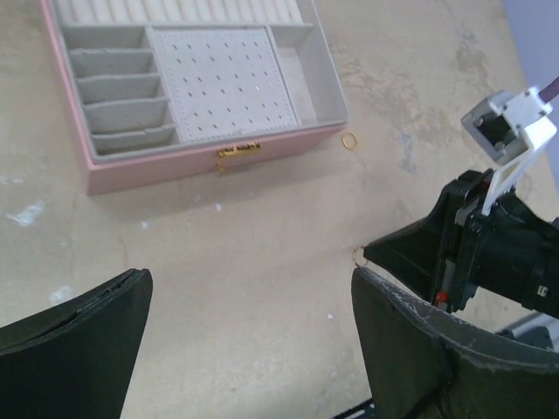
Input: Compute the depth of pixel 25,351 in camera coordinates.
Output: I'd say 6.9 cm.
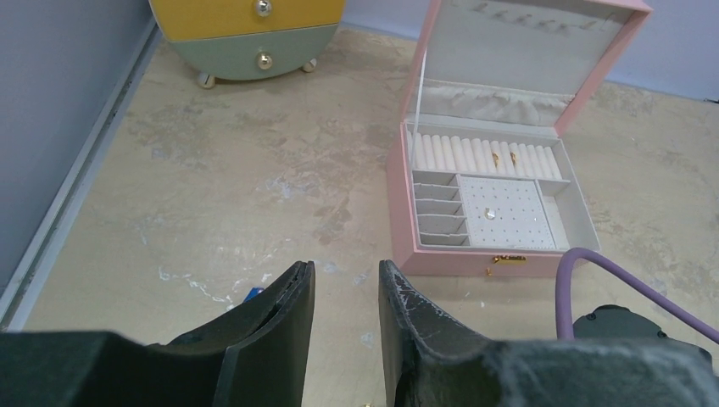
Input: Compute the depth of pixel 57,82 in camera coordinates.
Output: I'd say 42.5 cm.
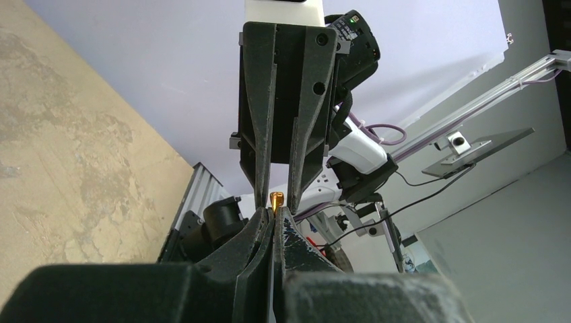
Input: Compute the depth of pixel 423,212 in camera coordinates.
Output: I'd say 303.2 cm.
